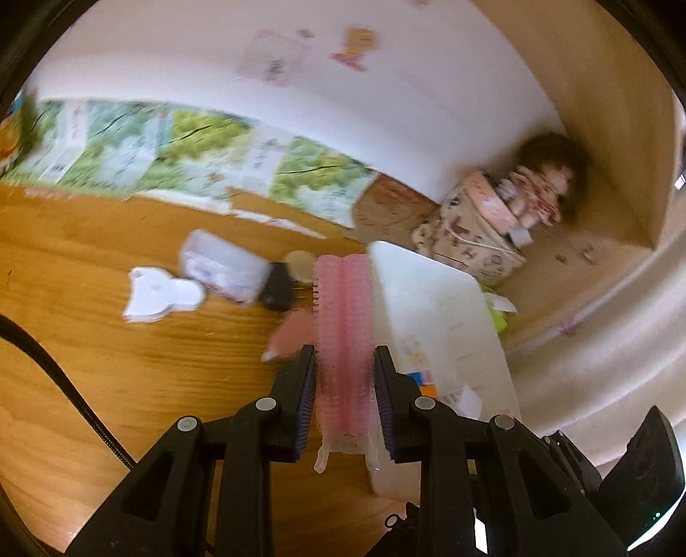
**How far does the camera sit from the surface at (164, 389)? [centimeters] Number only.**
18.5

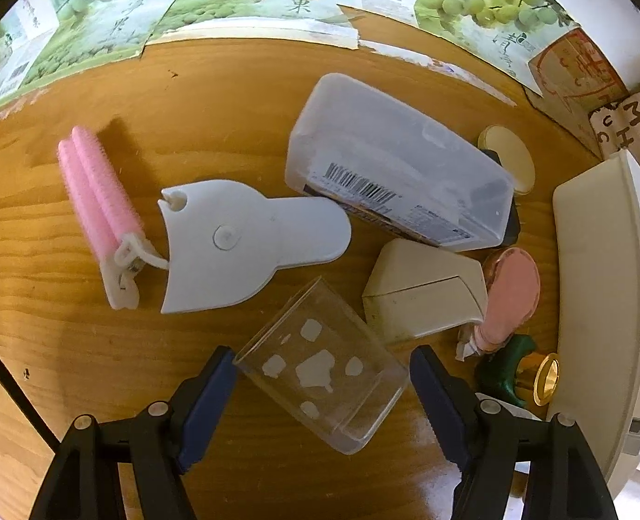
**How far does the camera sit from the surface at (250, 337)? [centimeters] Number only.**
12.3

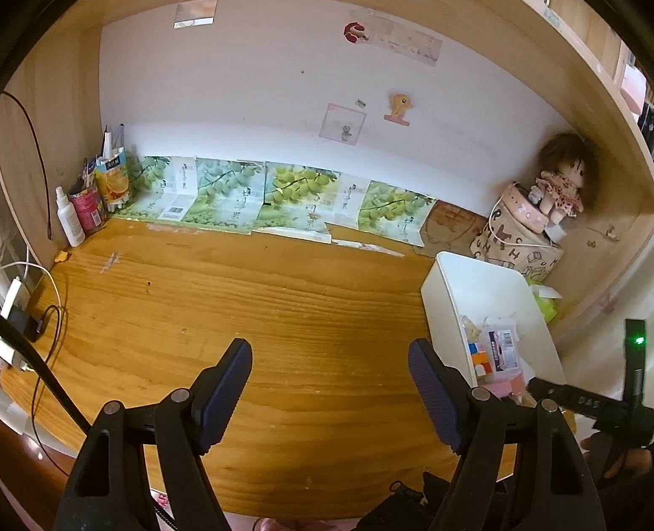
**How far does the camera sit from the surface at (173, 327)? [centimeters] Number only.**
30.5

